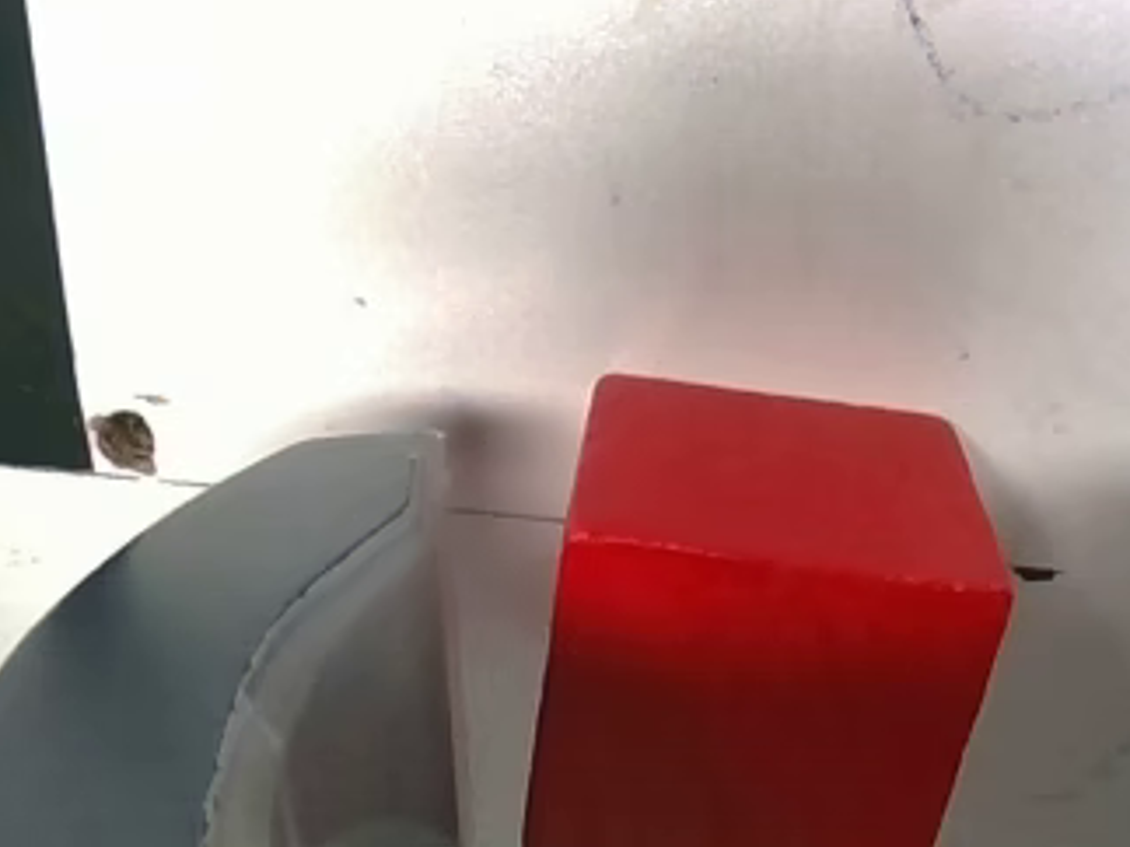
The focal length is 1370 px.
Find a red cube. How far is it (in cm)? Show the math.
Pixel: (781, 603)
Edge pixels: (552, 609), (984, 681)
Span in pixels = √((984 - 552)² + (681 - 609)²) = 438 px
True span ≈ 3.8 cm
Distance = focal length × true span / span in pixels = 1370 × 3.8 / 438 = 11.9 cm
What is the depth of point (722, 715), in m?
0.13
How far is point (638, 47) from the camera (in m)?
0.14
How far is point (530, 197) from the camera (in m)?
0.15
